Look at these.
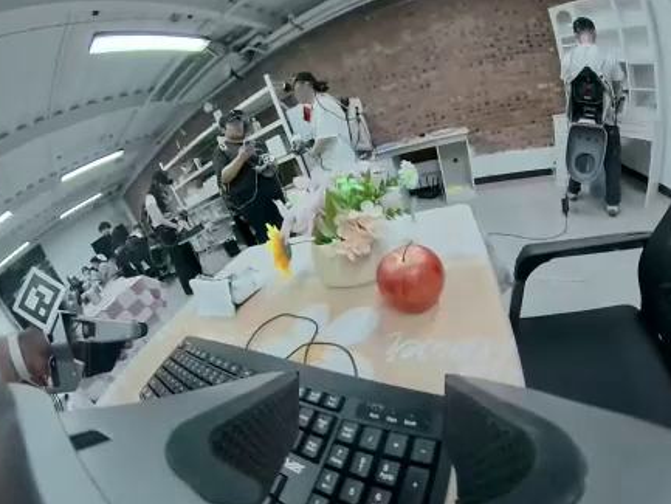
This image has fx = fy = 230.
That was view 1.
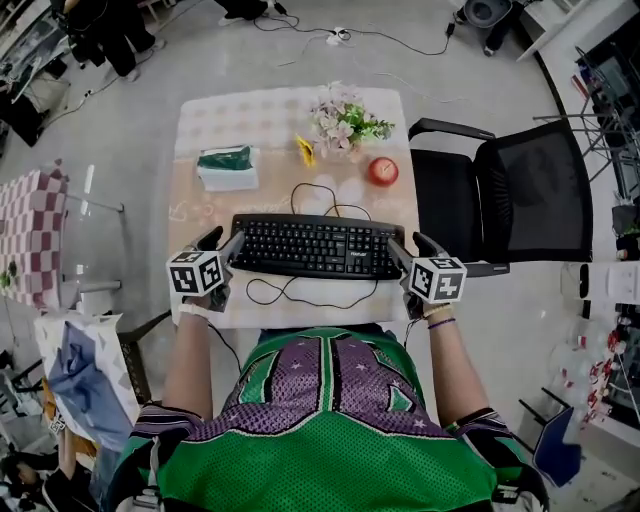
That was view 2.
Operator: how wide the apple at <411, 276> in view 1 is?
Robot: Approximately 75 millimeters
